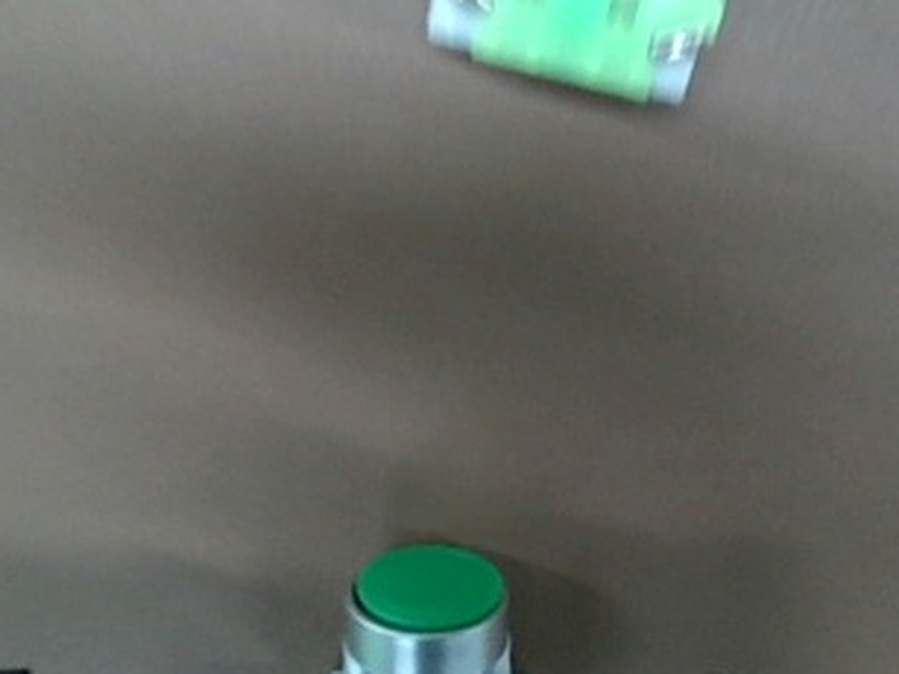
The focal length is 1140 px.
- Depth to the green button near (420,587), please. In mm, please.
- 191 mm
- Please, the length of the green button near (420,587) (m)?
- 0.025 m
